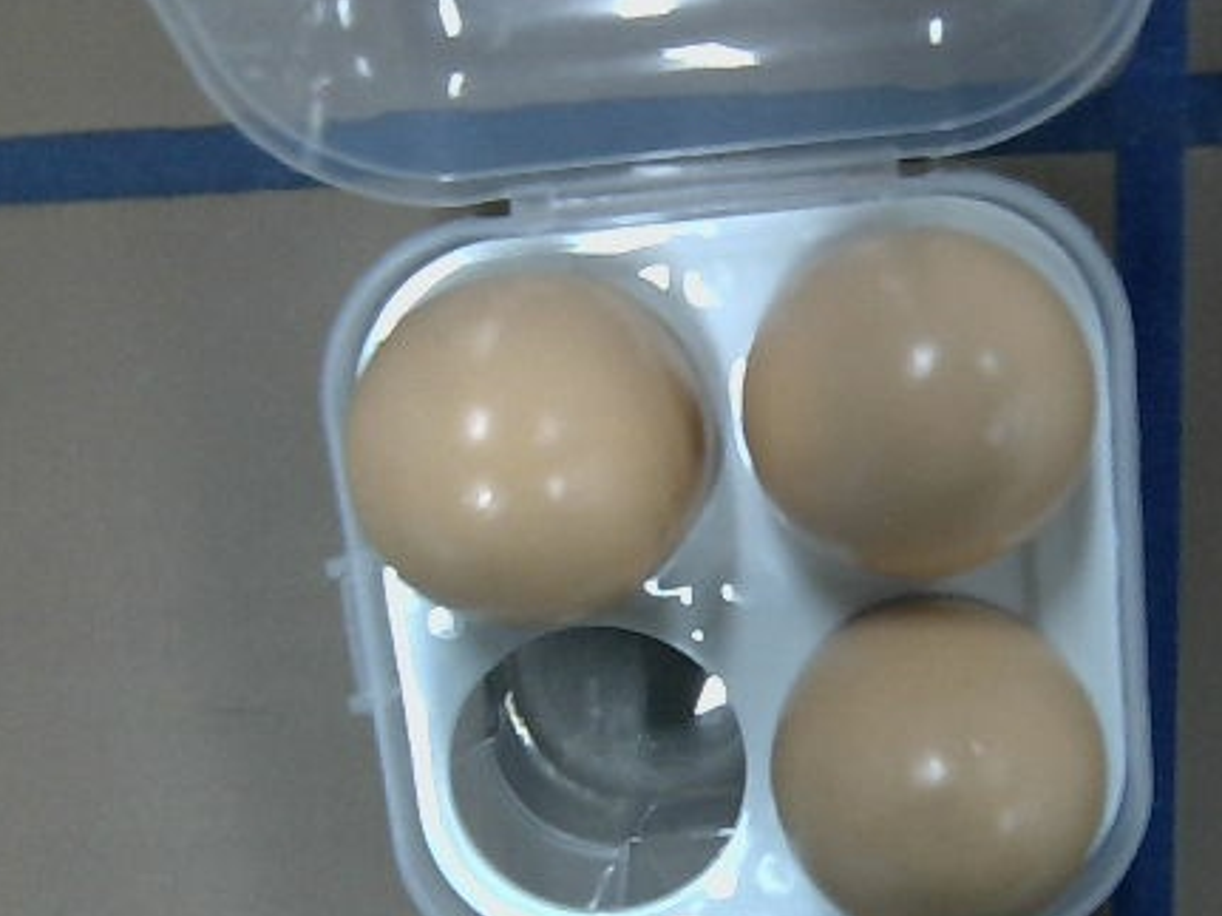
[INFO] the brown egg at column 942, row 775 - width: 40 mm
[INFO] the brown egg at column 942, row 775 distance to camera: 151 mm
